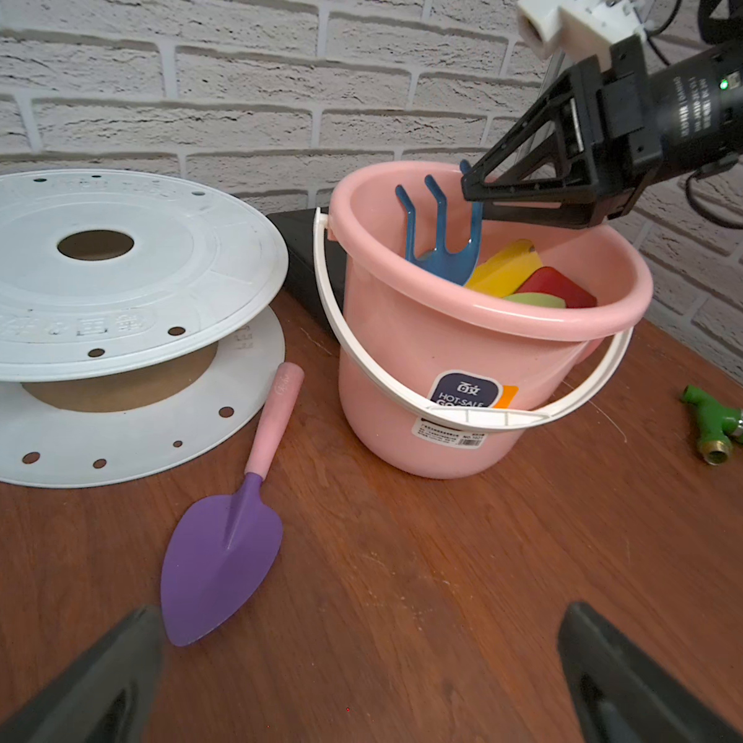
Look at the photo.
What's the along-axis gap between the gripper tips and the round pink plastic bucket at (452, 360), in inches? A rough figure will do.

~6in

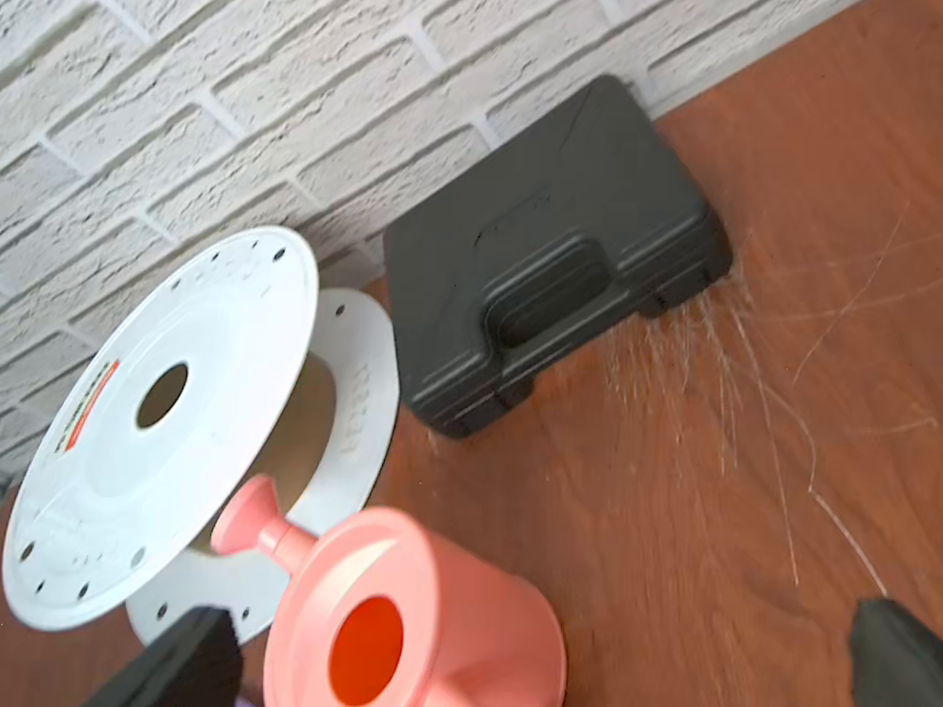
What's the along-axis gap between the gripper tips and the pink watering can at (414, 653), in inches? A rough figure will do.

~4in

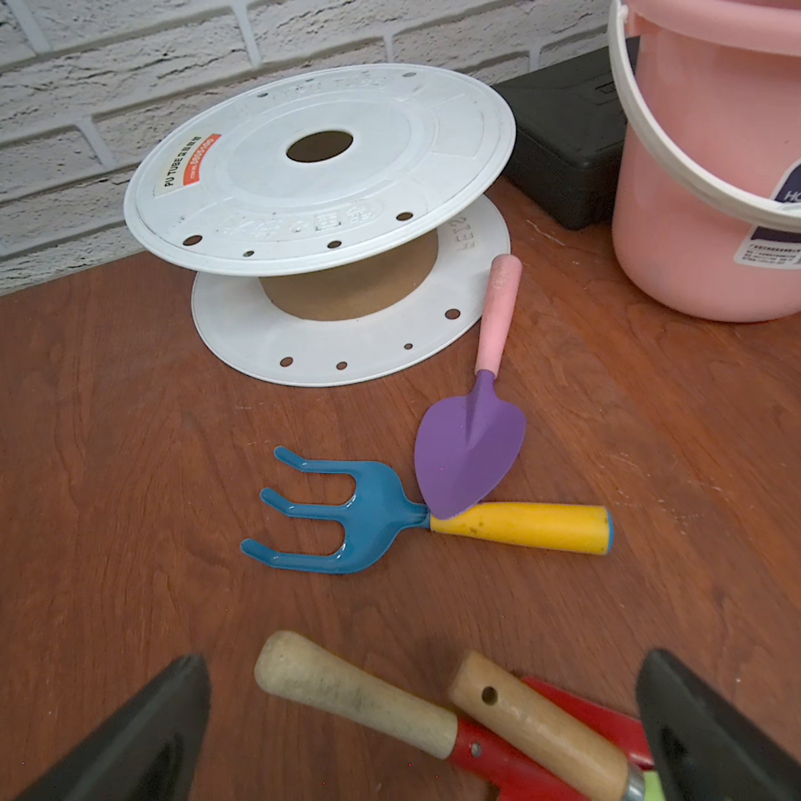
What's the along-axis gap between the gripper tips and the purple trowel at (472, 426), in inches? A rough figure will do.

~8in

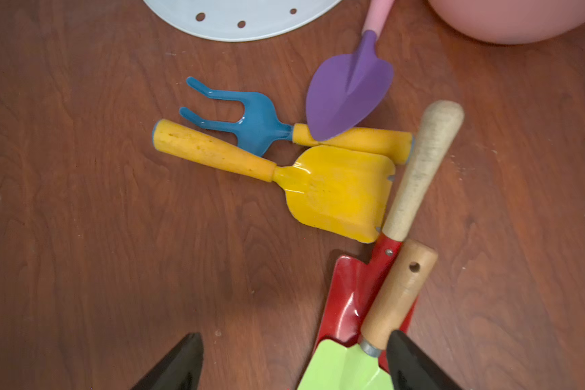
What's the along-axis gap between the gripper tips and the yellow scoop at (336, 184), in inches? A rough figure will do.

~5in

